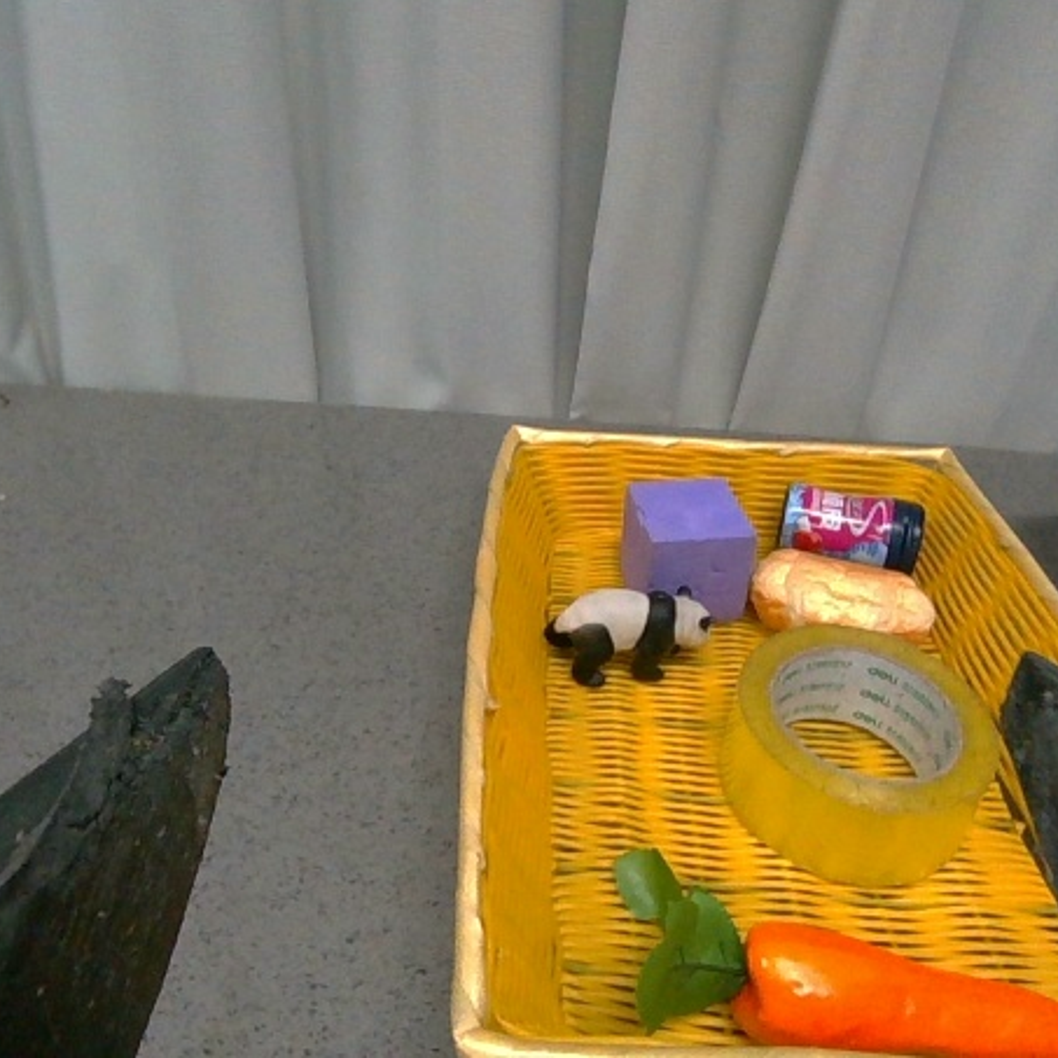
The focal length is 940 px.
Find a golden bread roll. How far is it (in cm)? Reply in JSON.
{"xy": [799, 589], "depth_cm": 48.8}
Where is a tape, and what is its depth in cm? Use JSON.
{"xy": [853, 825], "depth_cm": 37.1}
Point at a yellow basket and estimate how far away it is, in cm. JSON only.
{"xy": [578, 776], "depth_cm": 43.2}
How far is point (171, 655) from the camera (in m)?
0.50
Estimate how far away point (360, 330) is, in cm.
71.5
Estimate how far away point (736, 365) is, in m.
0.71
